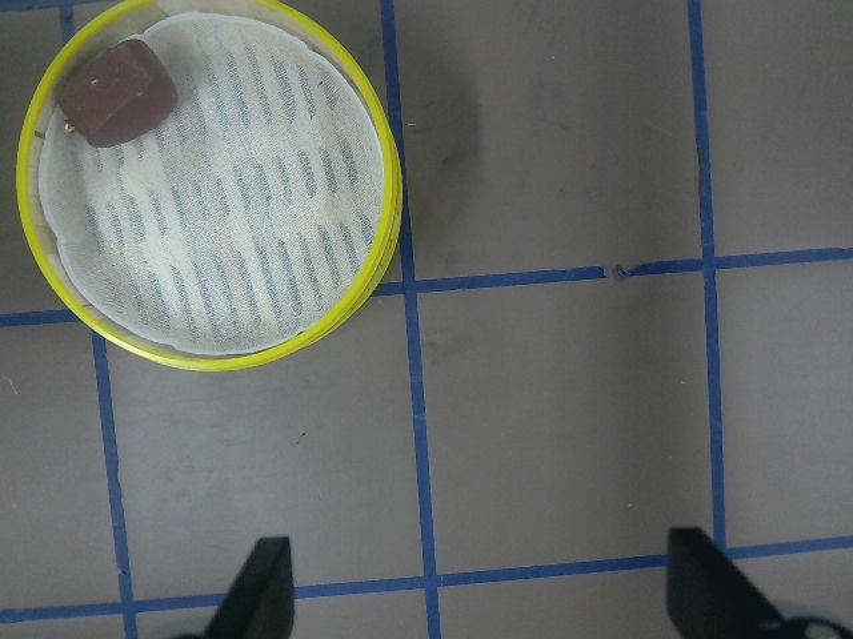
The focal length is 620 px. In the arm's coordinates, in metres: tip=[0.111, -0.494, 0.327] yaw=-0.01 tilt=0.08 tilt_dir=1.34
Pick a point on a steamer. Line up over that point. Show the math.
Steamer: pixel (208, 180)
Where the gripper would land: (439, 388)
Gap right in the picture ≈ -0.150 m
Gap up in the picture ≈ 0.149 m
Picture right, in the arm's axes = (cos(yaw), sin(yaw)) = (cos(-0.01), sin(-0.01)) = (1.000, -0.010)
Picture up, in the arm's axes = (-sin(yaw), cos(yaw)) = (0.010, 1.000)
Move = gap right · picture right + gap up · picture up = -0.150 · (1.000, -0.010) + 0.149 · (0.010, 1.000) = (-0.149, 0.150) m
Goal = tip + move = (0.111, -0.494) + (-0.149, 0.150) = (-0.038, -0.344) m
Distance to move = √((-0.149)² + 0.150²) = 0.211 m
Lined up before the move (within 0.02 m)? 0.211 ≥ 0.02, so no
